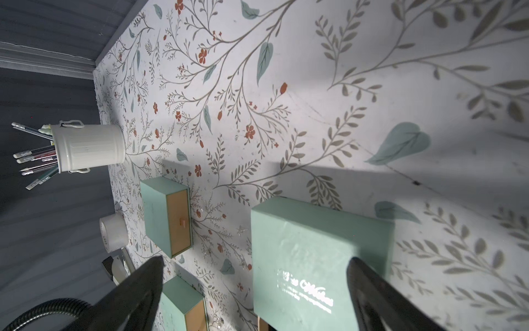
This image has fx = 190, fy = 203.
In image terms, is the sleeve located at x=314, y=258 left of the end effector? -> no
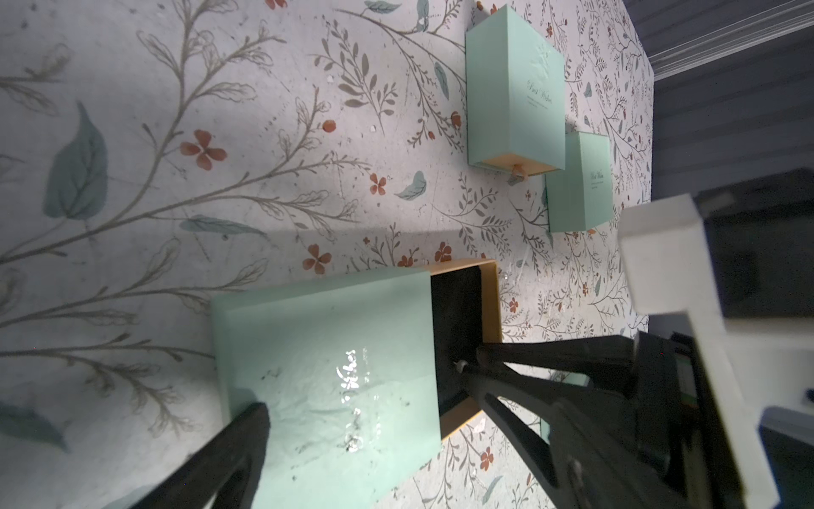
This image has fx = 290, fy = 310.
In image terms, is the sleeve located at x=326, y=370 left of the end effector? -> yes
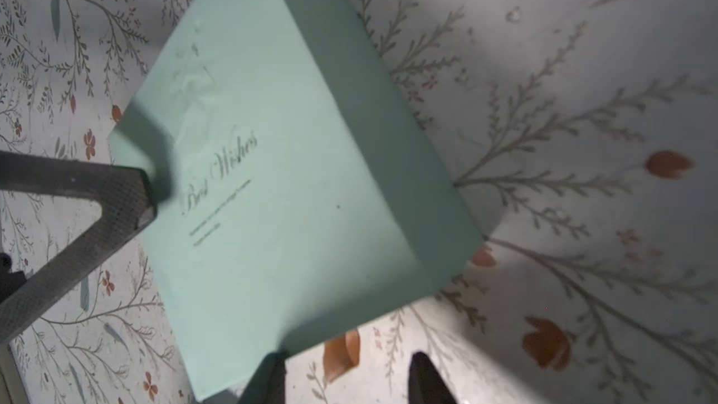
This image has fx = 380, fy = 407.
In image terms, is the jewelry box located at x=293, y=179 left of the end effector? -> yes
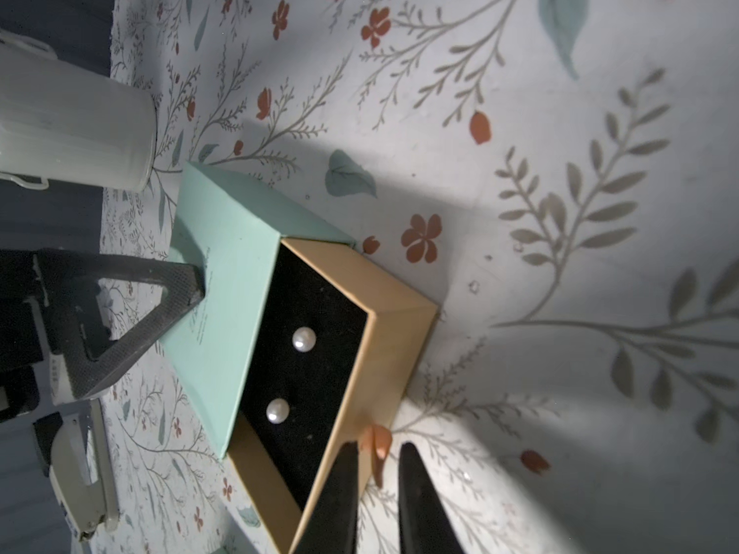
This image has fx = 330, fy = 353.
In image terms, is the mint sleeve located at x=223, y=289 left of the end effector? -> yes
